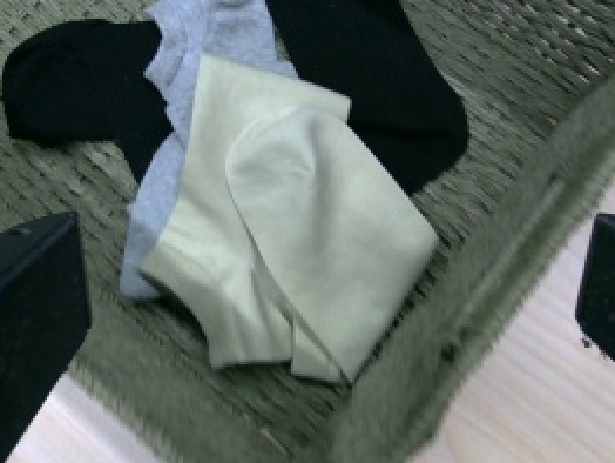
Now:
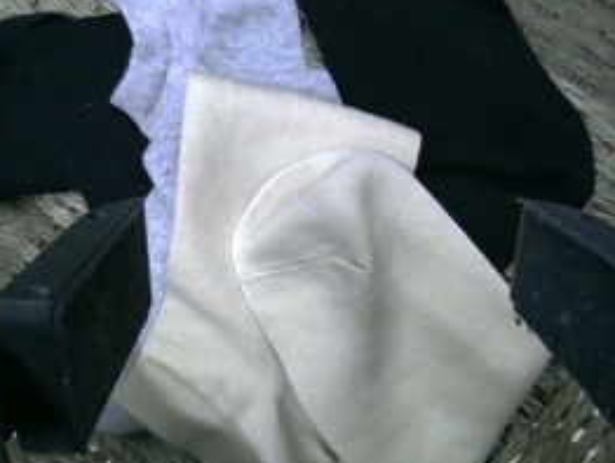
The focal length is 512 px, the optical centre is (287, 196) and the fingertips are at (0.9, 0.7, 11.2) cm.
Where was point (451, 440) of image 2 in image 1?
[370, 301]
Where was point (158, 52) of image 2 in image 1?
[178, 44]
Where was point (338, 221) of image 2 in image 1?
[296, 148]
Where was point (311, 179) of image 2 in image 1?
[278, 120]
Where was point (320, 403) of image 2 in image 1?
[280, 265]
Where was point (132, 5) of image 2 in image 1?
[161, 14]
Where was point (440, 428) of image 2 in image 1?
[362, 293]
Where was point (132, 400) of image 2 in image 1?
[153, 268]
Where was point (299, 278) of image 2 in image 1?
[269, 182]
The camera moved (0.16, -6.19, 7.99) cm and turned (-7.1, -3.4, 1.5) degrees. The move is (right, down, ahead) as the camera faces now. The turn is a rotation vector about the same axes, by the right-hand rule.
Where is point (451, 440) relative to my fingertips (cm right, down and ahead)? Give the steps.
Match in image 1: (370, 301)
Lens distortion: small
With the camera's turn undone = (370, 301) rotated by (7.1, 3.4, -1.5) degrees = (402, 234)
Parallax in y = 234 - 440 = -206 px
Pixels from centre = 234 - 196 = 38 px
Depth = (focal length * move down - pixels from centre * move ahead) / parallax = (512 * (-6.19) - 38 * 7.99) / (-206) = (-3169.28 - 303.62) / (-206) = -3472.9 / (-206) = 16.9 cm
Right of the camera = (x - centre x) * depth / focal length = (451 - 287) * 16.9 / 512 = 5.4 cm
Down from the camera = (y - centre y) * depth / focal length = (440 - 196) * 16.9 / 512 = 8.1 cm
From the fingertips = (right, down, depth) - fingertips = (5.4, 8.1, 16.9) - (0.9, 0.7, 11.2) = (4.5, 7.4, 5.7) cm
Between the fingers? no
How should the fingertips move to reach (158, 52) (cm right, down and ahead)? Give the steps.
Match in image 1: (178, 44)
Lens distortion: small
With the camera's turn undone = (178, 44) rotated by (7.1, 3.4, -1.5) degrees = (200, -23)
Parallax in y = -23 - 52 = -75 px
Pixels from centre = -23 - 196 = -219 px
Depth = (focal length * move down - pixels from centre * move ahead) / parallax = (512 * (-6.19) - (-219) * 7.99) / (-75) = (-3169.28 - (-1749.81)) / (-75) = -1419.47 / (-75) = 18.9 cm
Right of the camera = (x - centre x) * depth / focal length = (158 - 287) * 18.9 / 512 = -4.8 cm
Down from the camera = (y - centre y) * depth / focal length = (52 - 196) * 18.9 / 512 = -5.3 cm
From the fingertips = (right, down, depth) - fingertips = (-4.8, -5.3, 18.9) - (0.9, 0.7, 11.2) = (-5.7, -6.0, 7.7) cm
Between the fingers? no
